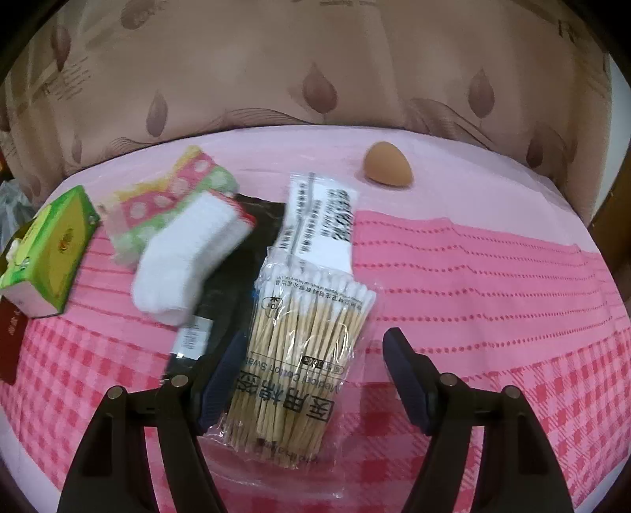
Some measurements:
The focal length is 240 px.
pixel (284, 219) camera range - 0.18 metres
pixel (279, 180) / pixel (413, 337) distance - 0.19 metres
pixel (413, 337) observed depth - 0.13 metres
